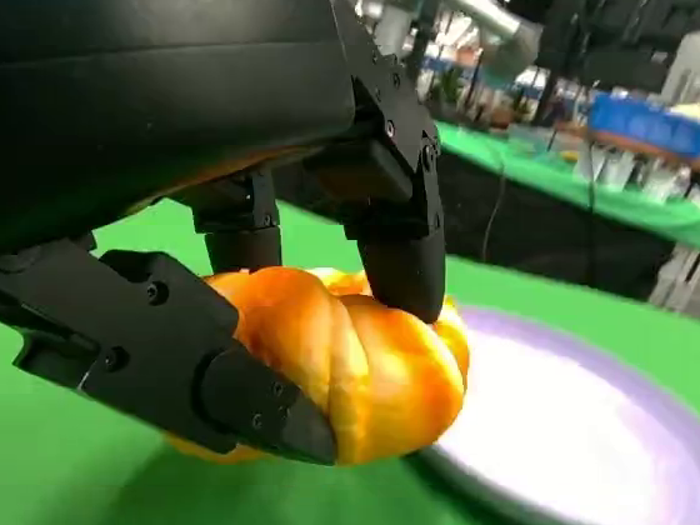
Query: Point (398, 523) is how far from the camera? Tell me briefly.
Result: 0.192 meters or so.
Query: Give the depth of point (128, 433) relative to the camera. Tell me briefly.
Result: Depth: 0.203 meters.
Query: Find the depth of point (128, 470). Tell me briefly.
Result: About 0.185 meters from the camera.
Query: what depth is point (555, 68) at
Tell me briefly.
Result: About 2.438 meters.
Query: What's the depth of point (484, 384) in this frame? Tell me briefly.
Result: Roughly 0.304 meters.
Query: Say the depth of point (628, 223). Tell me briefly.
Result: Estimated at 0.954 meters.
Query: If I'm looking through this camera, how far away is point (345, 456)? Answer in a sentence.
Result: Point (345, 456) sits about 0.127 meters away.
